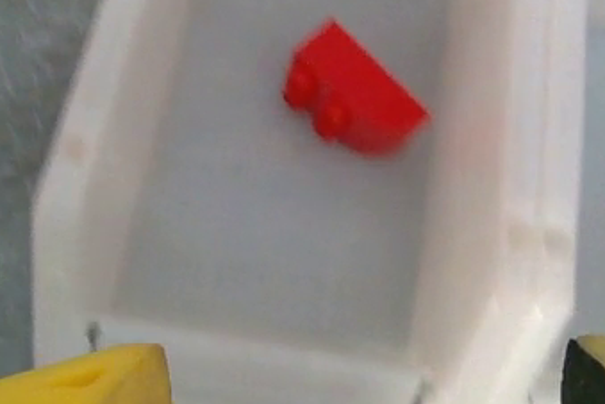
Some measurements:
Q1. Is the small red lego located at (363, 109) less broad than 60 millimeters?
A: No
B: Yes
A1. B

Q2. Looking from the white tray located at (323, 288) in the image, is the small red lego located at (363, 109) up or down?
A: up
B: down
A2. A

